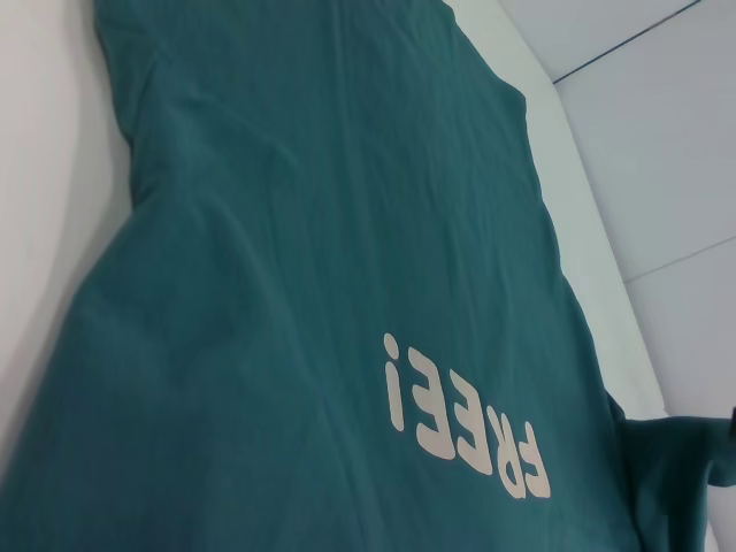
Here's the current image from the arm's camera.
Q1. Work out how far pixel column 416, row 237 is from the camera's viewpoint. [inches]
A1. around 16.5 inches

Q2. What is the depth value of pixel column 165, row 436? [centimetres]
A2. around 19.2 centimetres

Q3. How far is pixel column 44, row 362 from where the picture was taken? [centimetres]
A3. around 18.3 centimetres

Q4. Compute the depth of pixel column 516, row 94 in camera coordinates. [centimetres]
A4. around 79.7 centimetres

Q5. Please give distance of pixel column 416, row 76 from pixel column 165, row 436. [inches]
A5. around 16.5 inches

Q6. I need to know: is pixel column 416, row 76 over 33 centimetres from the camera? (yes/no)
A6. yes

